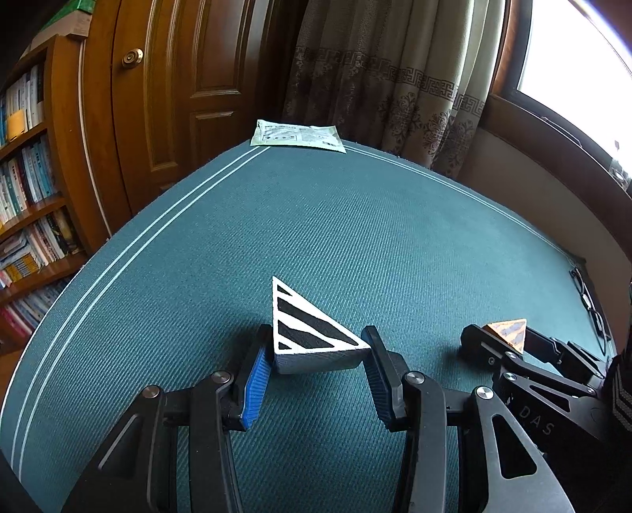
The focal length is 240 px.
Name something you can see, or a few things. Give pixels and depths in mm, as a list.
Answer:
- paper packet (298, 134): 347 mm
- white wedge (312, 336): 98 mm
- table (356, 245): 201 mm

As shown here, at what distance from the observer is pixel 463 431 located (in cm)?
5.7

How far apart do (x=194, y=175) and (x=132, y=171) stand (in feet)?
2.328

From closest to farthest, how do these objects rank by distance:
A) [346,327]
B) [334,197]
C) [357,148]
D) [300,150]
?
1. [346,327]
2. [334,197]
3. [300,150]
4. [357,148]

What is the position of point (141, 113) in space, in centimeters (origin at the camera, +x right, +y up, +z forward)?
(-57.7, 51.0, 52.3)

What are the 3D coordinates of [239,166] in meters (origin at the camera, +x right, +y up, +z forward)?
(-0.092, 0.122, 0.266)

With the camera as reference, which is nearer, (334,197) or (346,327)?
(346,327)

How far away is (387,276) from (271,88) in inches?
34.72

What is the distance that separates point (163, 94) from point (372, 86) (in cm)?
66.2

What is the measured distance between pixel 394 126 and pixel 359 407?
63.4 centimetres

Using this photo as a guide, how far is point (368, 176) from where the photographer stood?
0.296m

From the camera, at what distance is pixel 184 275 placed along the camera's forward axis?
0.152 m

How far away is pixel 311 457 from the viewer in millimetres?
93

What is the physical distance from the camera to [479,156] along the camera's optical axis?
0.494 metres

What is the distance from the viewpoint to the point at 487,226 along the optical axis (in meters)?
0.276

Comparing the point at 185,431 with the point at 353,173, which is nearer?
the point at 185,431

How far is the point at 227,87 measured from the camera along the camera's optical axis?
2.087ft

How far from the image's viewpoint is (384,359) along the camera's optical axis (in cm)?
8.8
